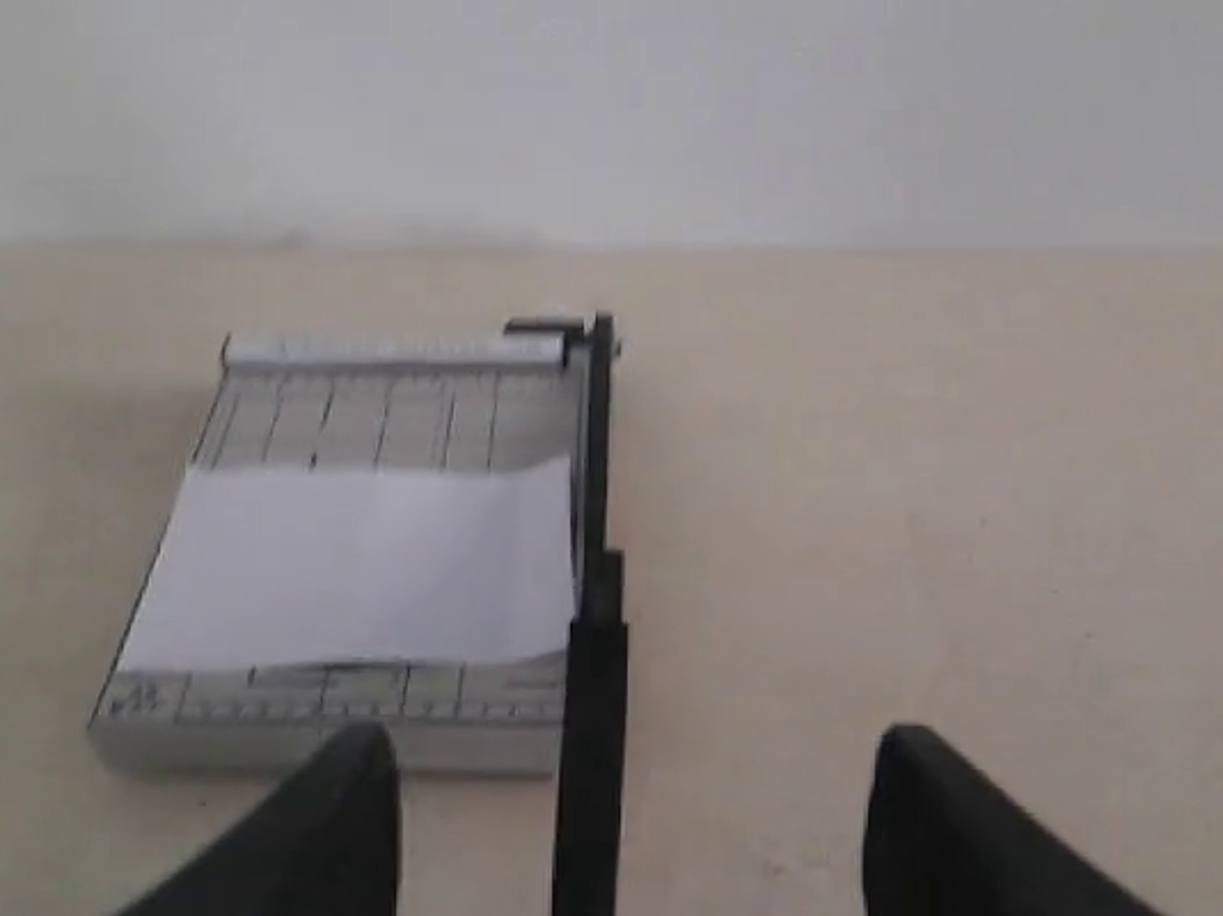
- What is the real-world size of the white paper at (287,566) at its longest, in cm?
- Around 16.8 cm
